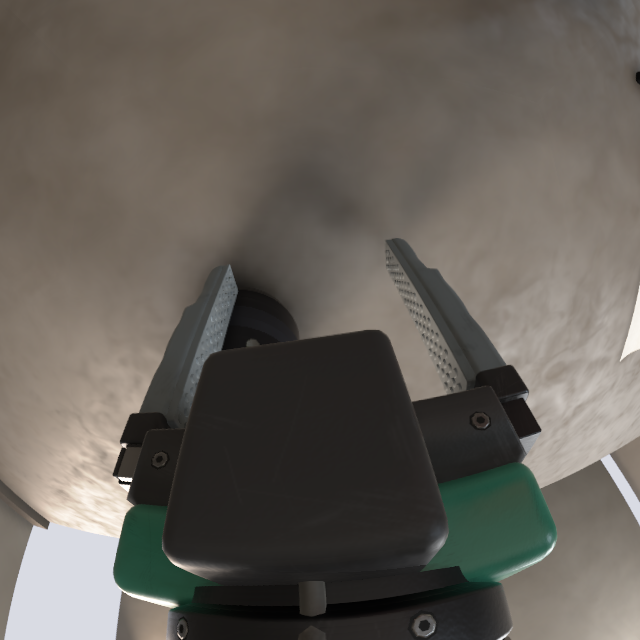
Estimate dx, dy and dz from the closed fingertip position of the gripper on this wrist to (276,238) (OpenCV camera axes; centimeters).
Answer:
(-1.8, -1.6, 0.6)

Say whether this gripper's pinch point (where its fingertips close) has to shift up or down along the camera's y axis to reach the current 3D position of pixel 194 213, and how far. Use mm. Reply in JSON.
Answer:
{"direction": "up", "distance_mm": 29}

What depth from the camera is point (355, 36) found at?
11.6cm

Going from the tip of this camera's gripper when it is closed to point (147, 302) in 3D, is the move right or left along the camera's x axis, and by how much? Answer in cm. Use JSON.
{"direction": "left", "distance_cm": 10.4}

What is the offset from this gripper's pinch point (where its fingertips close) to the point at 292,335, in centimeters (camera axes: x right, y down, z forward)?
(-0.9, 3.7, 0.4)

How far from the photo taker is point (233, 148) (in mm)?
143

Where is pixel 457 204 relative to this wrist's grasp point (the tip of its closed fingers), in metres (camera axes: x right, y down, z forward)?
(0.087, -0.039, 0.003)

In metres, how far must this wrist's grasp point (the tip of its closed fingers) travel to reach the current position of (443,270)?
0.09

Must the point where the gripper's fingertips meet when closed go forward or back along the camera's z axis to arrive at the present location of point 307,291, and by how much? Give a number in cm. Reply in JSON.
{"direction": "forward", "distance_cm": 2.6}

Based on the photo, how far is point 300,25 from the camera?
11.1 centimetres

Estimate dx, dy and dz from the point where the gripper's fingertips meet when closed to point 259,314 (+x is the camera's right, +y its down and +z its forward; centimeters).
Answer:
(-2.5, 2.6, -0.6)

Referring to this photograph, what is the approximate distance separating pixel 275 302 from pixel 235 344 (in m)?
0.05

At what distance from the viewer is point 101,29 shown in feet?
0.30

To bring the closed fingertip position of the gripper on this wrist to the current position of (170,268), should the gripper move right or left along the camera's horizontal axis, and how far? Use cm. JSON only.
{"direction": "left", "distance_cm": 8.2}

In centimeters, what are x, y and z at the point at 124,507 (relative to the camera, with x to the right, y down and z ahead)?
(-27.6, 26.5, 34.1)

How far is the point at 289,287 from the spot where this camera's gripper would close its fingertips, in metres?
0.03

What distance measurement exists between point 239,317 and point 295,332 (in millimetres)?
41

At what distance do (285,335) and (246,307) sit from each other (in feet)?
0.08

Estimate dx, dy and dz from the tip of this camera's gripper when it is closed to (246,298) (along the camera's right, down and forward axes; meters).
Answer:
(-0.034, 0.017, 0.005)

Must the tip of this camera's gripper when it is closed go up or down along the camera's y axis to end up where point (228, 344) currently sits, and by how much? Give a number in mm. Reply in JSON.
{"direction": "down", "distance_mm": 39}
